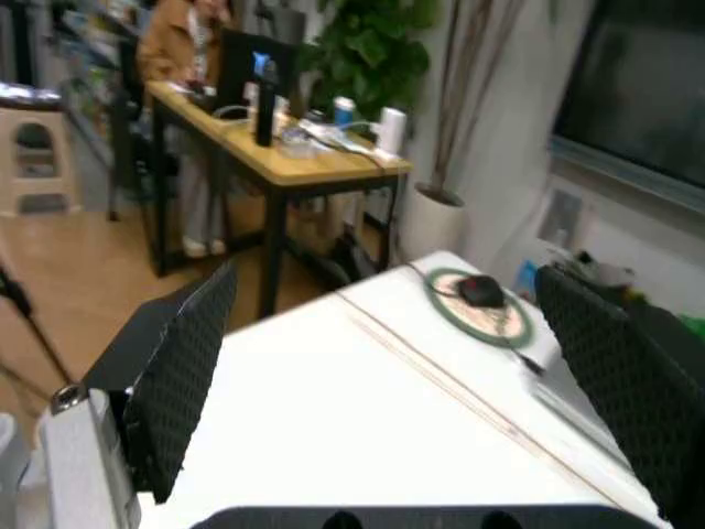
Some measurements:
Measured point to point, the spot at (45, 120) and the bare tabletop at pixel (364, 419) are 231 centimeters apart.
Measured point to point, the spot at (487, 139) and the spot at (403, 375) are 217 centimeters apart.
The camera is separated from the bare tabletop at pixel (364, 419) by 43 centimeters.
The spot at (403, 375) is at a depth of 50 centimeters.
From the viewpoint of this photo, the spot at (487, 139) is 236 centimeters away.
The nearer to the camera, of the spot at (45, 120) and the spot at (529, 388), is the spot at (529, 388).
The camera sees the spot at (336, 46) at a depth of 239 centimeters.
